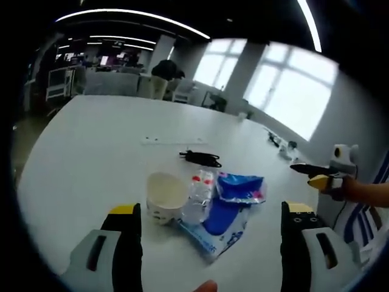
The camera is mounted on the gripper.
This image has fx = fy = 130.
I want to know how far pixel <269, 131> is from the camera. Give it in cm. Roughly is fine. The camera is 163 centimeters from pixel <269, 131>.
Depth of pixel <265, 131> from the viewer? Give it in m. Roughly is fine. 1.42 meters.
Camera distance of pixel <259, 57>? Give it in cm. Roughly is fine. About 227 centimeters from the camera.
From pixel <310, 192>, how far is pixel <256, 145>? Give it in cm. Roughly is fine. I'd say 48 centimeters.
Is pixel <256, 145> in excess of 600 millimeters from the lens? Yep.
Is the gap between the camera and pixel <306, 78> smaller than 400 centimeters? Yep.
